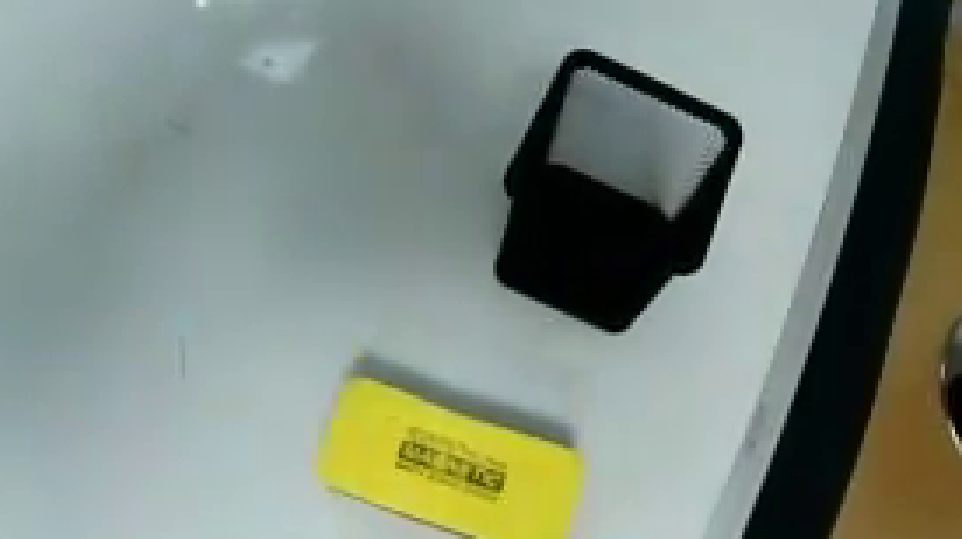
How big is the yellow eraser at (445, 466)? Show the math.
Actual span ≈ 10.9 cm
Endpoints: (328, 426), (573, 511)
Span in pixels = √((573 − 328)² + (511 − 426)²) = 259 px
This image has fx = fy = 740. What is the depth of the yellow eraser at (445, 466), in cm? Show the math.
Depth = focal length × actual span / span in pixels = 740 × 10.9 / 259 = 31.1 cm
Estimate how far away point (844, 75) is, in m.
0.438
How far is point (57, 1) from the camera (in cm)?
36.2
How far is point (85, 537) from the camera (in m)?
0.287
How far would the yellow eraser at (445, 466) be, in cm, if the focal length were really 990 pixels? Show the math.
Depth = focal length × actual span / span in pixels = 990 × 10.9 / 259 = 41.7 cm
